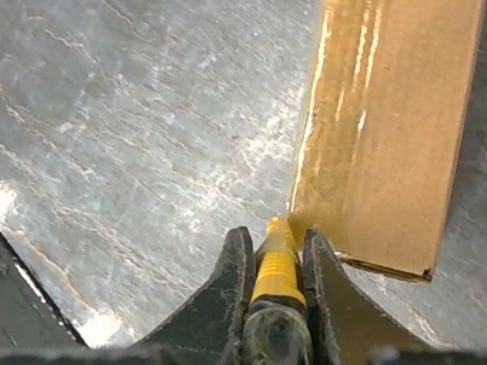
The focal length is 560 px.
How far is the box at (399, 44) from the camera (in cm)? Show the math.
Physical span ≈ 5.2 cm
Opposite edges: (320, 30), (473, 58)
Span in pixels = √((473 - 320)² + (58 - 30)²) = 156 px
Distance from the camera = focal length × physical span / span in pixels = 560 × 5.2 / 156 = 18.7 cm
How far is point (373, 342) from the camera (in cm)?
7.9
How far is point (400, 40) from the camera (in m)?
0.186
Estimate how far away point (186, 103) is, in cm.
31.3
